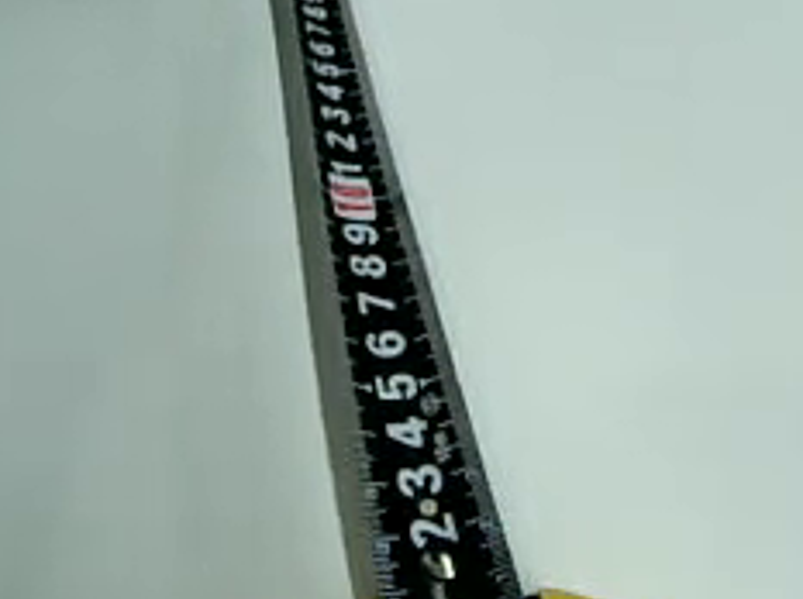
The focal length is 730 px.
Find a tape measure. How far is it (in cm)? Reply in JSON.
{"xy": [404, 449], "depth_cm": 13.8}
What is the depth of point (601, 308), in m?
0.17
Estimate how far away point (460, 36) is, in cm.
21.9
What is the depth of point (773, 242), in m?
0.18
